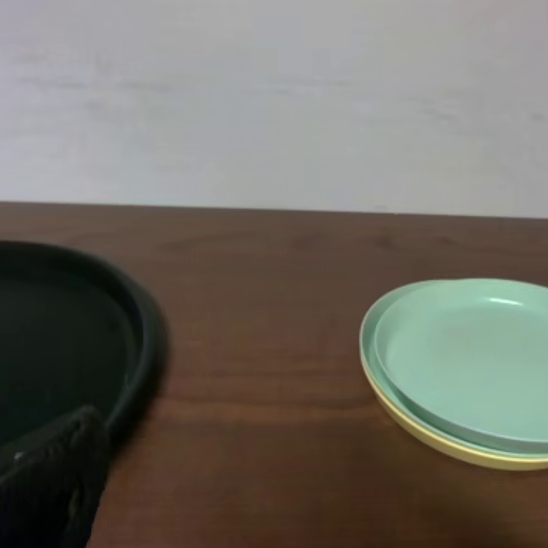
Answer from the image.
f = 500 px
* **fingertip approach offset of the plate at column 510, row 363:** 24.6 centimeters
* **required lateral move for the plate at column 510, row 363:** Right
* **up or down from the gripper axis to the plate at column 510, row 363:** Down
